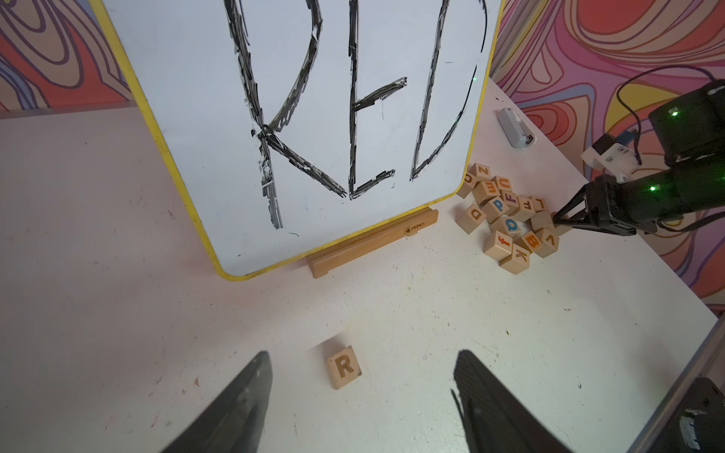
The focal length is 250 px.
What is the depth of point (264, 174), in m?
0.23
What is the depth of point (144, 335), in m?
0.27
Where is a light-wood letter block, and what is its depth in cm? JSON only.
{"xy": [514, 263], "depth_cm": 40.2}
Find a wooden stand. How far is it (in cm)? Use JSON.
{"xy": [351, 249], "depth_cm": 31.0}
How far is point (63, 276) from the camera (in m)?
0.28
